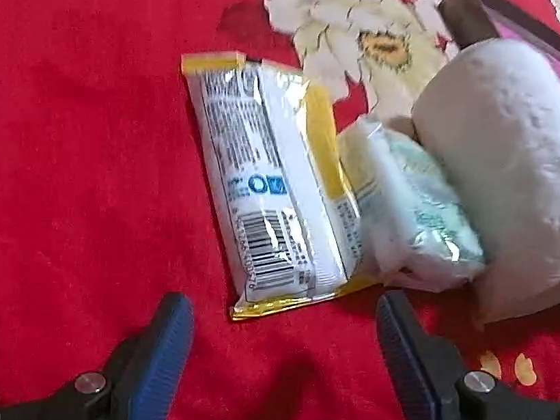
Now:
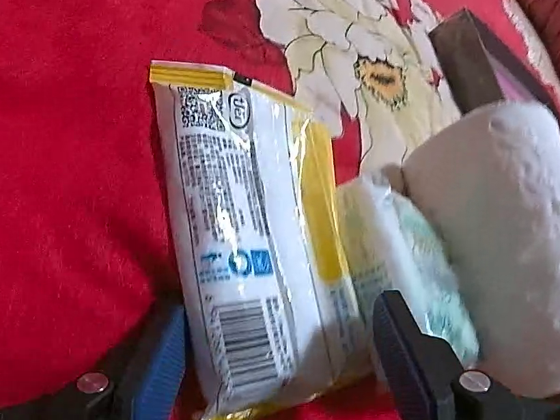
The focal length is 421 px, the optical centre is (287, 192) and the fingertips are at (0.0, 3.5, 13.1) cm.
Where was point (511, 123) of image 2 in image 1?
[489, 60]
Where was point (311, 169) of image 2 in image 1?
[313, 116]
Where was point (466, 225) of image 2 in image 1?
[459, 150]
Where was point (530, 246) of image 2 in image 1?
[513, 157]
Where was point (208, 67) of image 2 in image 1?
[225, 55]
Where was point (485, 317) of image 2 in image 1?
[484, 224]
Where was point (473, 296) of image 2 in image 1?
[472, 208]
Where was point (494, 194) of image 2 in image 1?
[478, 119]
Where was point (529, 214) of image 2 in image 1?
[509, 130]
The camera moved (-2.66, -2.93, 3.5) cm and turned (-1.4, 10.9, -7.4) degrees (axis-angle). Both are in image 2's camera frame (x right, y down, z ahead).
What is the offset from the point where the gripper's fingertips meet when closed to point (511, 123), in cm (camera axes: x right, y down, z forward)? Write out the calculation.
Match in image 1: (489, 60)
Lens distortion: large, but it mostly cancels out here
With the camera's turn undone = (489, 60) rotated by (1.4, -10.9, 7.4) degrees = (413, 79)
Parallax in x = 413 - 511 = -98 px
Pixels from centre = 413 - 287 = 126 px
Depth = (focal length × move right - pixels from centre × move ahead) / parallax = (421 × (-2.66) - 126 × 3.5) / (-98) = (-1119.86 - 441) / (-98) = -1560.86 / (-98) = 15.9 cm
Right of the camera ≈ 9.5 cm
Down from the camera ≈ -2.9 cm
From the fingertips = (right, down, depth) - fingertips = (9.5, -2.9, 15.9) - (0.0, 3.5, 13.1) = (9.5, -6.4, 2.8) cm
Between the fingers? no
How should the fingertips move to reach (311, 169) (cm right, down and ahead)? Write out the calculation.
Match in image 1: (313, 116)
Lens distortion: small
With the camera's turn undone = (313, 116) rotated by (1.4, -10.9, 7.4) degrees = (243, 104)
Parallax in x = 243 - 311 = -68 px
Pixels from centre = 243 - 287 = -44 px
Depth = (focal length × move right - pixels from centre × move ahead) / parallax = (421 × (-2.66) - (-44) × 3.5) / (-68) = (-1119.86 - (-154)) / (-68) = -965.86 / (-68) = 14.2 cm
Right of the camera = (x - centre x) × depth / focal length = (311 - 287) × 14.2 / 421 = 0.8 cm
Down from the camera = (y - centre y) × depth / focal length = (169 - 192) × 14.2 / 421 = -0.8 cm
From the fingertips = (right, down, depth) - fingertips = (0.8, -0.8, 14.2) - (0.0, 3.5, 13.1) = (0.8, -4.3, 1.1) cm
Between the fingers? no
